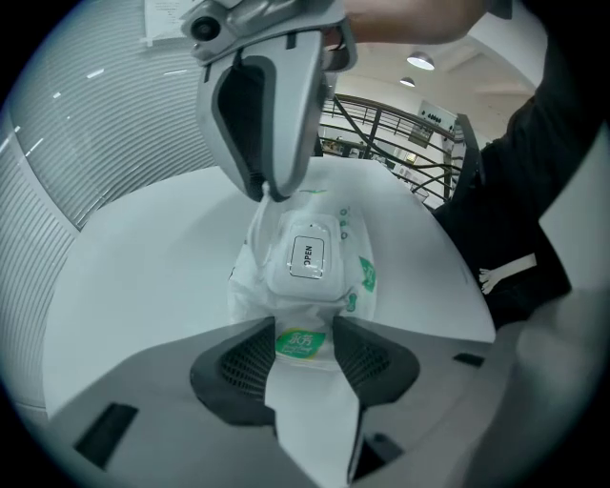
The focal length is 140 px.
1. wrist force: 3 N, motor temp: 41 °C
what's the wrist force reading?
The wrist force reads 3 N.
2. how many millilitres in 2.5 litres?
2.5 litres is 2500 millilitres.
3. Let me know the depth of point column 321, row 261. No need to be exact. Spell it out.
thirteen centimetres
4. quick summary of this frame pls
Fisheye view of two grey grippers with black pads at a white table, one of them pinching the edge of a white and green wipes pack.
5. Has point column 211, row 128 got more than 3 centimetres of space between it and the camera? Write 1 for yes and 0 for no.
1
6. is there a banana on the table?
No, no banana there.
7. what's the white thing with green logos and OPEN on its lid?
It looks like a pack of wet wipes.
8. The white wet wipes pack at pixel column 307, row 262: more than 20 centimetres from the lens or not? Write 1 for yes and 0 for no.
0
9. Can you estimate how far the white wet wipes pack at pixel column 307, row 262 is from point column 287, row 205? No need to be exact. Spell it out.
seven centimetres
